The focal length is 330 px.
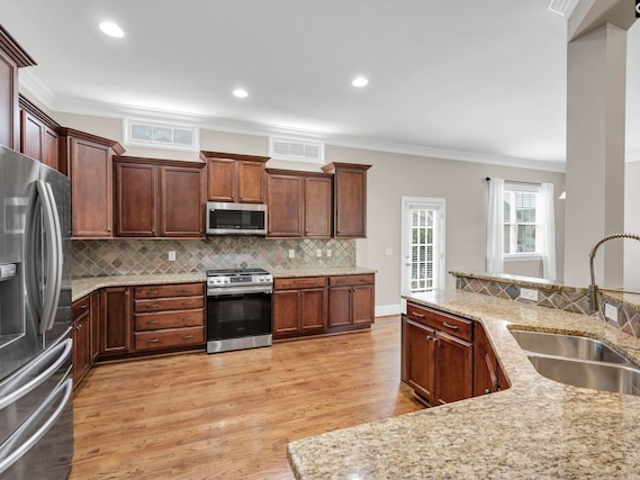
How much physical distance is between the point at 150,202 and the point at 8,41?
2324mm

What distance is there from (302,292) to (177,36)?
306 centimetres

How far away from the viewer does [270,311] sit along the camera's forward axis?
13.6ft

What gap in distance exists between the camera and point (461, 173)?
636cm

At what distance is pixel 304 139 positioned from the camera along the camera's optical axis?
506cm

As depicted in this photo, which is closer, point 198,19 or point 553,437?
point 553,437

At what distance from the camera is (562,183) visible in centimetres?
752

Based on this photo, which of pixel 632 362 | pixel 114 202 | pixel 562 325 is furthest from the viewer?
pixel 114 202

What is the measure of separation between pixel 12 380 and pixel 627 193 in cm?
936

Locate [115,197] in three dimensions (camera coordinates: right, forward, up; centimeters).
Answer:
(-239, 376, 50)

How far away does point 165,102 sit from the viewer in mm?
3914

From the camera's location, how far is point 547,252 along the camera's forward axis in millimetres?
7091

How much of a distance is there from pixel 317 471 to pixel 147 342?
3543 millimetres

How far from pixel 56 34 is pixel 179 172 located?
1712 millimetres

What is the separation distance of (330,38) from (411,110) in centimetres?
189

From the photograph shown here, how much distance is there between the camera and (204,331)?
151 inches

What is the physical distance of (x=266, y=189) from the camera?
176 inches

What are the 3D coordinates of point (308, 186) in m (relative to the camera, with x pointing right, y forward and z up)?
(-0.17, 4.74, 0.78)

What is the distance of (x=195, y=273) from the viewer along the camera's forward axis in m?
4.25

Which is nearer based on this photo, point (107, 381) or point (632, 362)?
point (632, 362)

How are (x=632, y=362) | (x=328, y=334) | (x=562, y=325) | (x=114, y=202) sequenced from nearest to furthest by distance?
(x=632, y=362)
(x=562, y=325)
(x=114, y=202)
(x=328, y=334)

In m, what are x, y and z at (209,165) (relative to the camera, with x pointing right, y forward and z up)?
(-1.40, 4.12, 0.94)

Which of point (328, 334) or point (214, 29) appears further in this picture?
point (328, 334)
